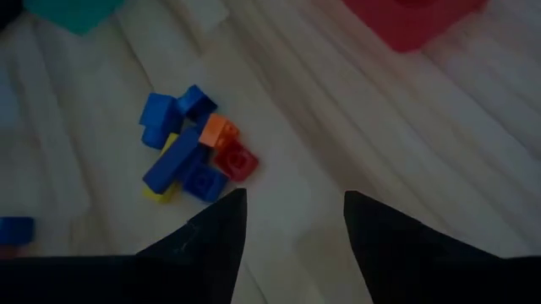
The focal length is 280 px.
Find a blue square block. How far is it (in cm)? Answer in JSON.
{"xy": [205, 182], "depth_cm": 26.7}
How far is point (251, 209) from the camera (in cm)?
27.0
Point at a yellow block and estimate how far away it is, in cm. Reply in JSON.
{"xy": [161, 198], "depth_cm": 28.9}
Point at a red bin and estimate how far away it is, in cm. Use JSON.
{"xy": [407, 21], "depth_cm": 21.9}
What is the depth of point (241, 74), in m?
0.315
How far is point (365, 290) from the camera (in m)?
0.225
